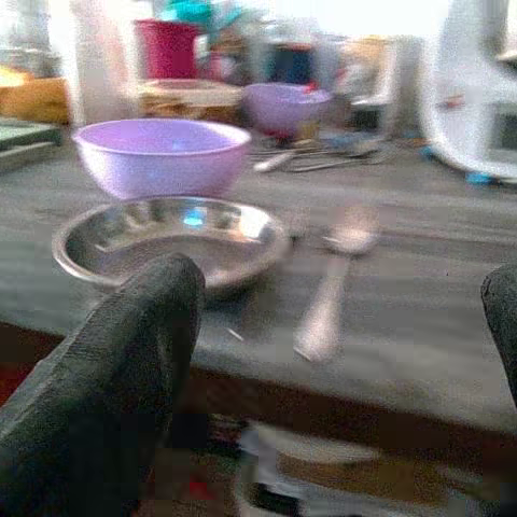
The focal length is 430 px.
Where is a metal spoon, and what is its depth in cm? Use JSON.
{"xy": [351, 237], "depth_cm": 34.6}
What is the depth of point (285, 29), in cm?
76.8
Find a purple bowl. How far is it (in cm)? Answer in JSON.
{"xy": [139, 156], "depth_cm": 30.7}
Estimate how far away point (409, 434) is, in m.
0.214
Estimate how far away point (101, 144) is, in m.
0.371
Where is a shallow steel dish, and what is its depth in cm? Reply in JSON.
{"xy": [235, 241], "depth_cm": 31.4}
